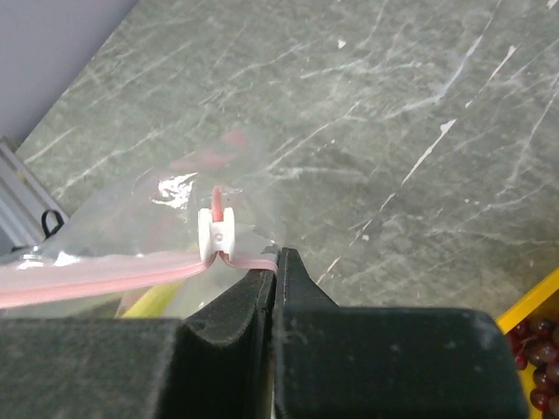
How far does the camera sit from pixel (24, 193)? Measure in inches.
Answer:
23.6 in
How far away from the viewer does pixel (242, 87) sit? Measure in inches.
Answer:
20.8 in
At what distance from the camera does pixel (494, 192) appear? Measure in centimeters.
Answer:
41.5 cm
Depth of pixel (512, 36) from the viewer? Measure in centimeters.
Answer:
43.8 cm
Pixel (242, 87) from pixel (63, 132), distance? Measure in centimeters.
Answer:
30.0 cm
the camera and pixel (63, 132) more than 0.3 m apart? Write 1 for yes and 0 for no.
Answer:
1
